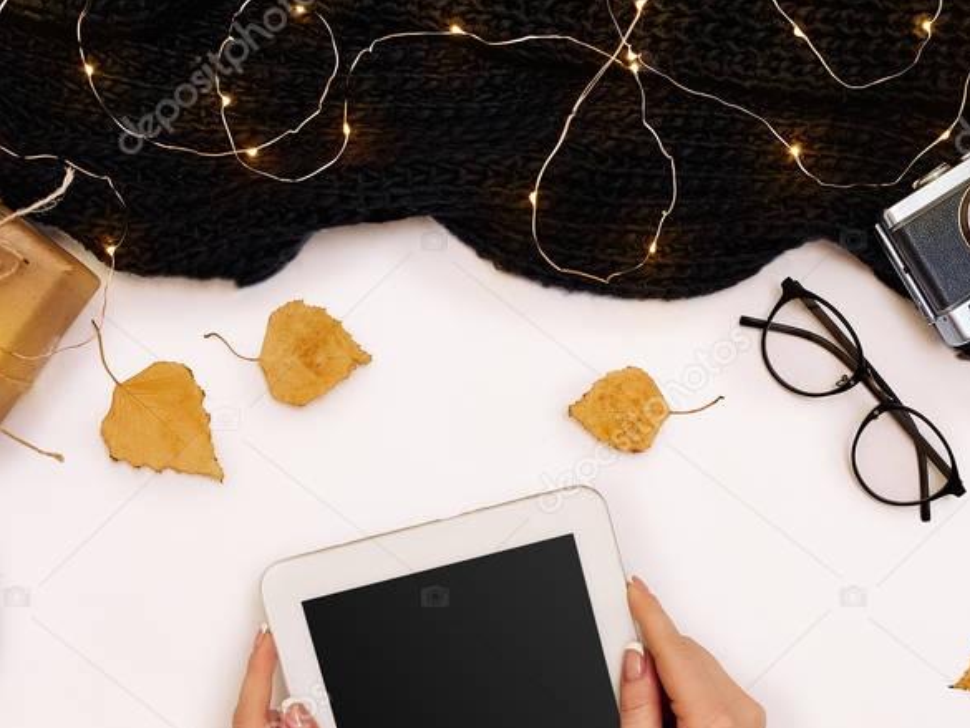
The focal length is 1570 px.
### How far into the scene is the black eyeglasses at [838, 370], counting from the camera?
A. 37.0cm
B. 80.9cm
B

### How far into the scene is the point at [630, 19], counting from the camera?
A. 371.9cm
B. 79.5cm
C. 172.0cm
B

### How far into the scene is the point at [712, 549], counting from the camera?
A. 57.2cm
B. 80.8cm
B

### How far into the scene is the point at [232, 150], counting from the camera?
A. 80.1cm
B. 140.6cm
A

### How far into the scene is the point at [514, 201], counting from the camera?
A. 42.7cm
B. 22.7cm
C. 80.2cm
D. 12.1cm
C

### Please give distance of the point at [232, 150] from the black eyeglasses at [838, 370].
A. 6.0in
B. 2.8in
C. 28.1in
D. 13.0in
D

